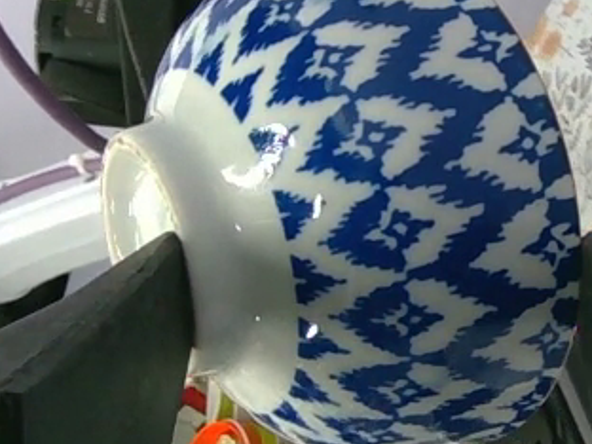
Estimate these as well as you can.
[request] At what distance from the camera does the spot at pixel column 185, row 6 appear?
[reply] 25.6cm
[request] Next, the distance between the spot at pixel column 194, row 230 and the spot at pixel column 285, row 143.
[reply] 2.2cm
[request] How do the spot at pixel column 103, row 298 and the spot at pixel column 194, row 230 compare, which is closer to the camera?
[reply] the spot at pixel column 103, row 298
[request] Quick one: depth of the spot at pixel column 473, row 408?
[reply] 14.7cm
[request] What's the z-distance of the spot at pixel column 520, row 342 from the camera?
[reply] 13.9cm
